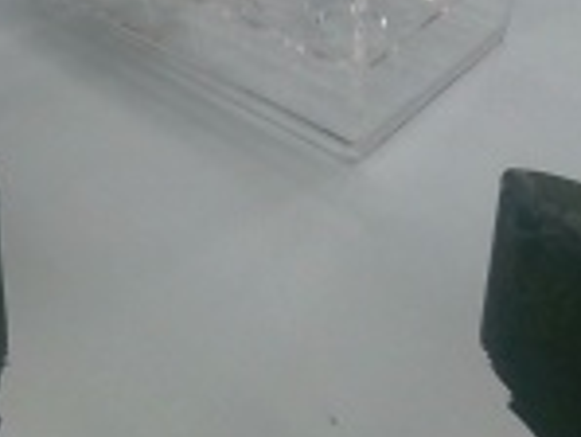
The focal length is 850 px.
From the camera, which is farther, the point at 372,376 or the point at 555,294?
the point at 372,376

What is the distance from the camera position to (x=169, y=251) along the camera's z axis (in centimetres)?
22.4

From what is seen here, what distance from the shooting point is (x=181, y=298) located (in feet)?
0.697

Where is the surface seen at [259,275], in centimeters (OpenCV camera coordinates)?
(-0.9, 1.5, 21.8)

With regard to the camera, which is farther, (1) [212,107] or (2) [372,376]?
(1) [212,107]

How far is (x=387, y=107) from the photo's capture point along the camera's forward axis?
256 mm

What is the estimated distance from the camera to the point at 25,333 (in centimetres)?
20.4

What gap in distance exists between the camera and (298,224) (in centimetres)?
23.1

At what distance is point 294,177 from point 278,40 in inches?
1.56

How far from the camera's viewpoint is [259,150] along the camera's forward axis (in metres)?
0.252

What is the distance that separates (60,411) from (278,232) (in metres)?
0.075

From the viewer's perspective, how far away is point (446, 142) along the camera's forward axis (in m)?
0.254

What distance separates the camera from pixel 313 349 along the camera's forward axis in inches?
7.97

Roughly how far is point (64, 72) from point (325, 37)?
0.097 m

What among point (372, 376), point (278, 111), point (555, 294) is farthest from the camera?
point (278, 111)

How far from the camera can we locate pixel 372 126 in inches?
9.80

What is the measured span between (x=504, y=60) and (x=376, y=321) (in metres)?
0.115

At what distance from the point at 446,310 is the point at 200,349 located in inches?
2.37

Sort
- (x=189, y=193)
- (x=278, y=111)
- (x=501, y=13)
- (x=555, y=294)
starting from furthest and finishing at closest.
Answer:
(x=501, y=13) → (x=278, y=111) → (x=189, y=193) → (x=555, y=294)

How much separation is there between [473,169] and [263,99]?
6.8 centimetres

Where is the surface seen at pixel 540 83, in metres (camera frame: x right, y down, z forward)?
(0.076, -0.041, 0.273)

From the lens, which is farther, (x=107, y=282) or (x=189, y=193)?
(x=189, y=193)

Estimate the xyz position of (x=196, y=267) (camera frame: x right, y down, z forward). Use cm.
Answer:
(-2.5, 1.3, 22.0)
